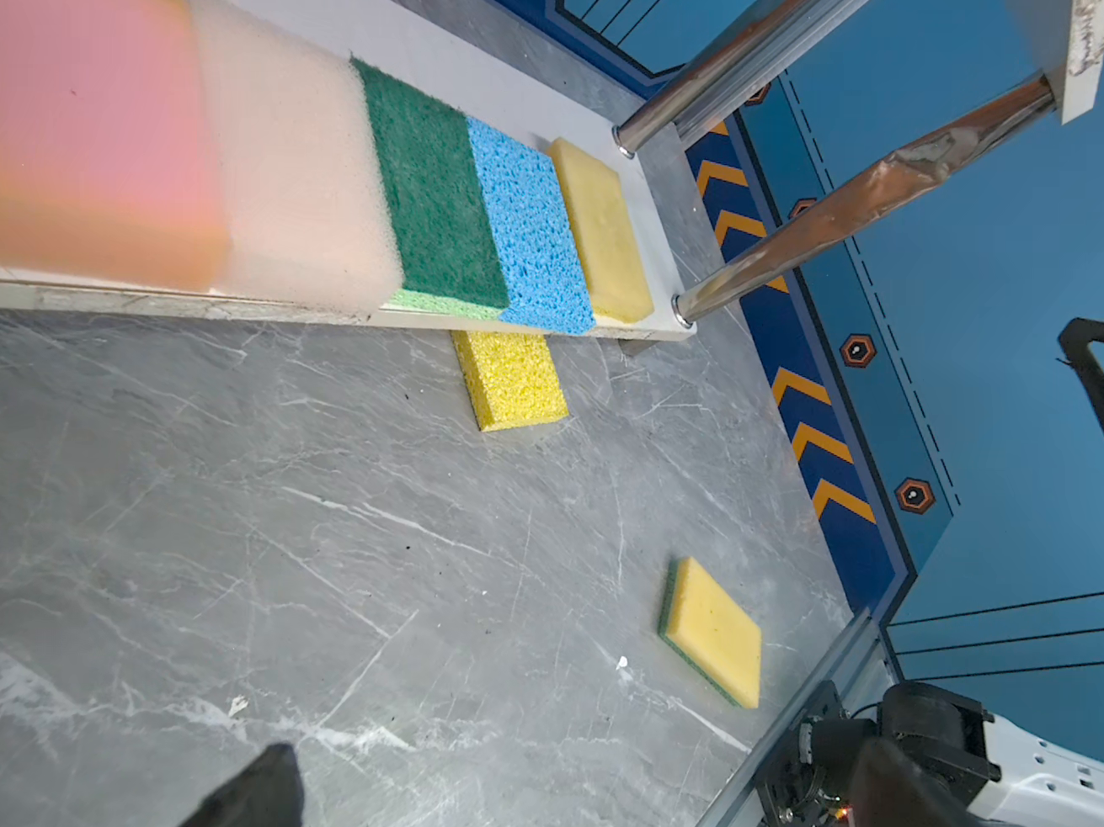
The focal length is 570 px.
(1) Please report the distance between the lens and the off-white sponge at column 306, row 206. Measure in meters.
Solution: 0.225
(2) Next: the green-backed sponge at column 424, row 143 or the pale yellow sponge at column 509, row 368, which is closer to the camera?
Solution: green-backed sponge
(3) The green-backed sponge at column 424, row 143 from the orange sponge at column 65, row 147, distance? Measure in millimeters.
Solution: 162
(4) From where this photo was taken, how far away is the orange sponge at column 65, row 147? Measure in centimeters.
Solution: 16.7
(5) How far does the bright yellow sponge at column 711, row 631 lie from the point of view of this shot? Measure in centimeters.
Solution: 46.5
